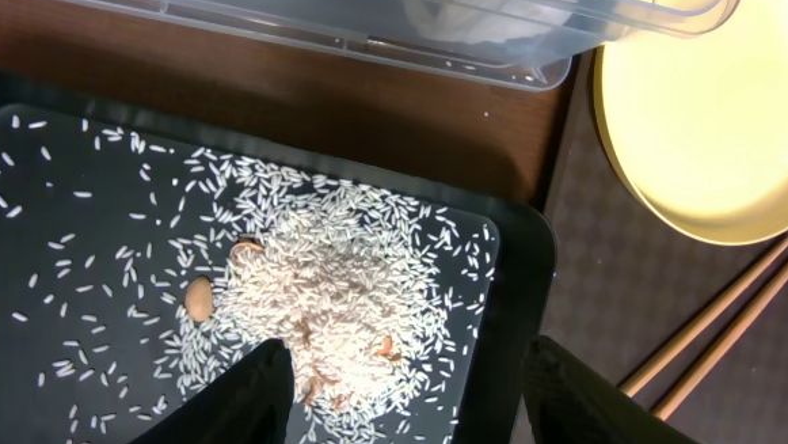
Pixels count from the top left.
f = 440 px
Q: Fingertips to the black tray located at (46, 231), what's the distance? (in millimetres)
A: Around 186 millimetres.
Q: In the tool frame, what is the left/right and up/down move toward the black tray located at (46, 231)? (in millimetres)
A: 157 millimetres left; 24 millimetres down.
